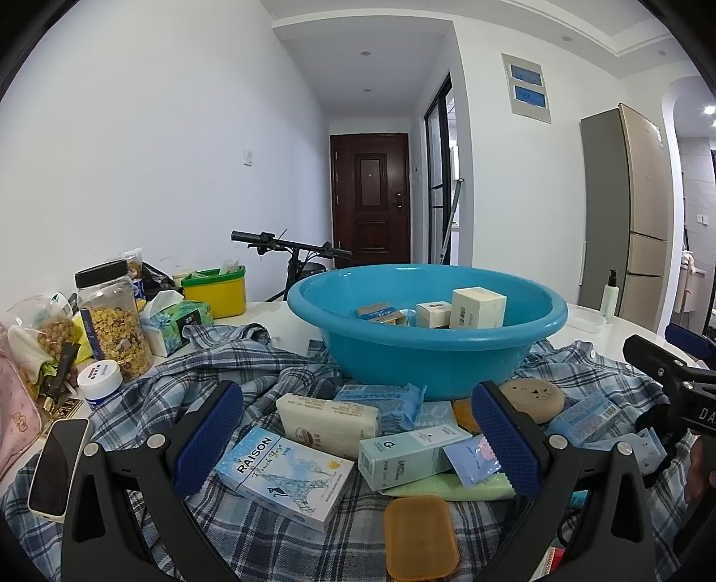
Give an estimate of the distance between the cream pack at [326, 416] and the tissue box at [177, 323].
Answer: Just about 33.9 cm.
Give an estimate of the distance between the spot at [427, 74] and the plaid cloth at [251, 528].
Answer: Just about 328.0 cm.
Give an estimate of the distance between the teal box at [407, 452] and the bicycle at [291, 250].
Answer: Just about 87.9 cm.
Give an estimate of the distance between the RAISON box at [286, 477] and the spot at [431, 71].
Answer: Just about 310.6 cm.
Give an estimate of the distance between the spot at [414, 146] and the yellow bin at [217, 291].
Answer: Just about 385.7 cm.
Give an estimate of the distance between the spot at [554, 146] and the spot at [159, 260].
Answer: Just about 222.3 cm.
